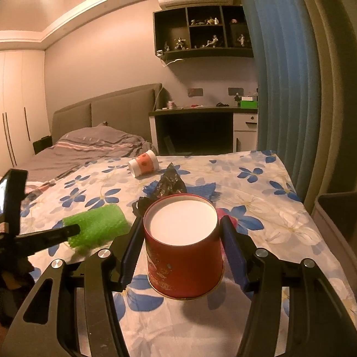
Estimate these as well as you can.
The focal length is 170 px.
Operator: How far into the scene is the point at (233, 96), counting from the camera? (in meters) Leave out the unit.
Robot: 1.734
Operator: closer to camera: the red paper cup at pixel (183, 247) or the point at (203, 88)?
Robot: red paper cup at pixel (183, 247)
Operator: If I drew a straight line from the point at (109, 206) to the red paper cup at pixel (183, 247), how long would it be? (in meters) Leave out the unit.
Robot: 0.260
